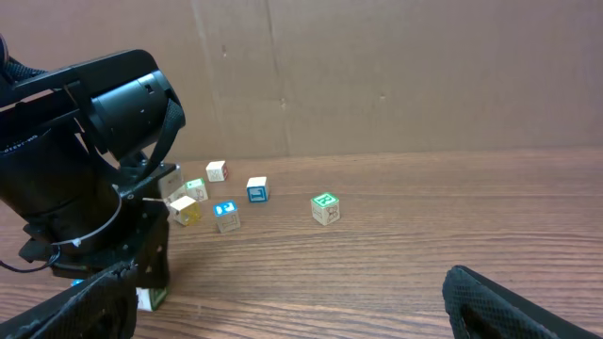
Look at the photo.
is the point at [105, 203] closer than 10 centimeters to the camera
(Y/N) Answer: N
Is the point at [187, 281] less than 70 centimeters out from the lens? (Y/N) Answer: Y
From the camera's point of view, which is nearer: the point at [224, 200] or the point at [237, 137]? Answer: the point at [224, 200]
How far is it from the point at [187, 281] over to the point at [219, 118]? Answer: around 38 centimeters
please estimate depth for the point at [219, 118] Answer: around 65 centimeters
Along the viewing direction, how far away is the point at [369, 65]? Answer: around 55 centimeters
